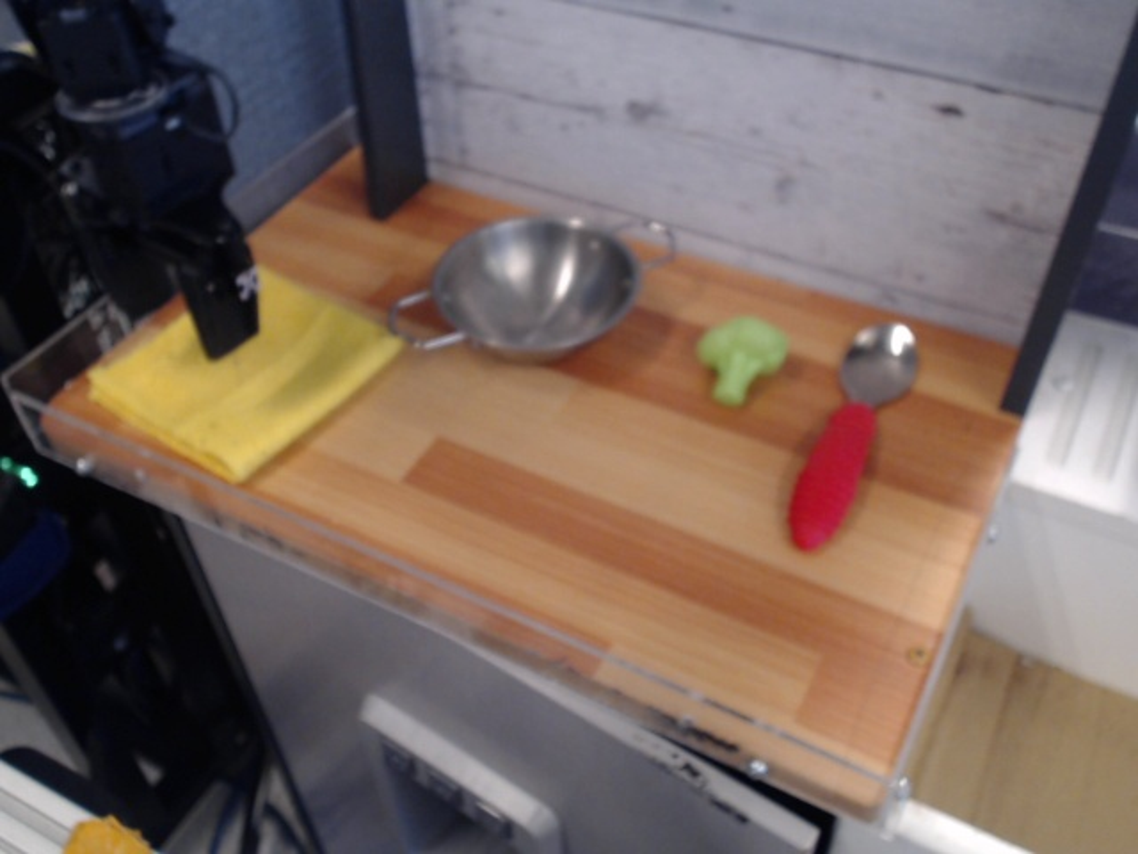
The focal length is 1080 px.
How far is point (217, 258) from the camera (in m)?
0.428
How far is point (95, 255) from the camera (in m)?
0.466
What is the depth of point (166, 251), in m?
0.447
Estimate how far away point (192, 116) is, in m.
0.426
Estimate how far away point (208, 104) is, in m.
0.430
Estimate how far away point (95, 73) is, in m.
0.393
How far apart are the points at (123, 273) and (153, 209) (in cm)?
6.1
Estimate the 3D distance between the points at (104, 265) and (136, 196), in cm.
5.9
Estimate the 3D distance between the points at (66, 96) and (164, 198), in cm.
4.9
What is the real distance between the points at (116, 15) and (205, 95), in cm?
5.1
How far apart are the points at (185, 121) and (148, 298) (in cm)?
10.0
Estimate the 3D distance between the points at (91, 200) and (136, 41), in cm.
8.7
